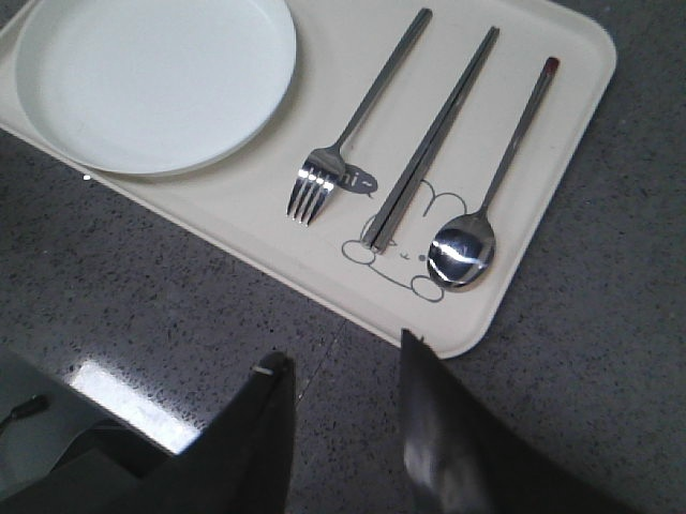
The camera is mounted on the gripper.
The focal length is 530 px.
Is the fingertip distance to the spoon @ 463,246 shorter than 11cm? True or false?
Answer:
false
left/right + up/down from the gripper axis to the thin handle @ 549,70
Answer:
right 13.8cm and up 5.5cm
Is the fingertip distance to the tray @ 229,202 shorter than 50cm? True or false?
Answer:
true
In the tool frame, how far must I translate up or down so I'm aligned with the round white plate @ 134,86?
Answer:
up 4.5cm
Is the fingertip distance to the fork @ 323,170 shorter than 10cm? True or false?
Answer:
false
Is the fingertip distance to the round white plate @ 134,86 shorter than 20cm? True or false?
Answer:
false
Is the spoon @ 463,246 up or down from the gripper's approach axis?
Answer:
down
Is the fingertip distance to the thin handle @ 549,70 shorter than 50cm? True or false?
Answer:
true
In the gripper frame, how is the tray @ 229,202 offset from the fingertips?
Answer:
left 7.4cm, down 2.1cm and forward 22.2cm
